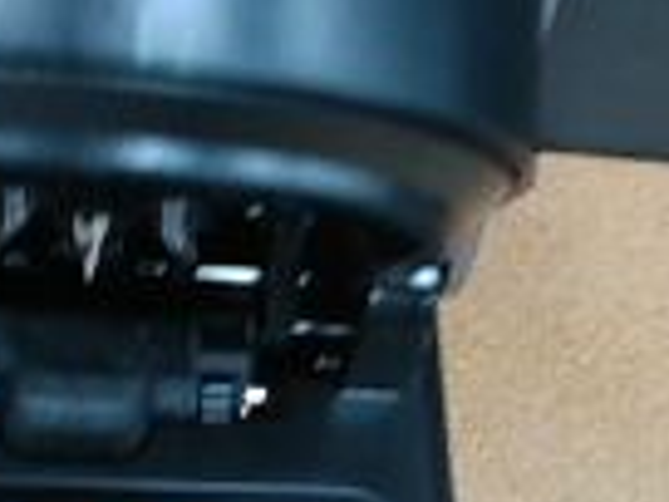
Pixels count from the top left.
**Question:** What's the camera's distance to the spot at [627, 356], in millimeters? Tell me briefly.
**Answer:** 588 mm from the camera.

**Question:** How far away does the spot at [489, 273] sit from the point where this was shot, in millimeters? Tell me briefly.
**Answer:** 598 mm, roughly.

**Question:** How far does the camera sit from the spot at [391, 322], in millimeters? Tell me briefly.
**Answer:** 227 mm or so.

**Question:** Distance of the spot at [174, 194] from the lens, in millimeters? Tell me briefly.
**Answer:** Around 147 mm.

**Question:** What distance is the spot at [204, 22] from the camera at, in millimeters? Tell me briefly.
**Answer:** 138 mm from the camera.

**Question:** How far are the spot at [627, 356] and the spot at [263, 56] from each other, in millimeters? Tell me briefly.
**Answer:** It's about 468 mm.

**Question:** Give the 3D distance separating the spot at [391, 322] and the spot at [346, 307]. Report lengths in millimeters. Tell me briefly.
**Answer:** Best guess: 20 mm.

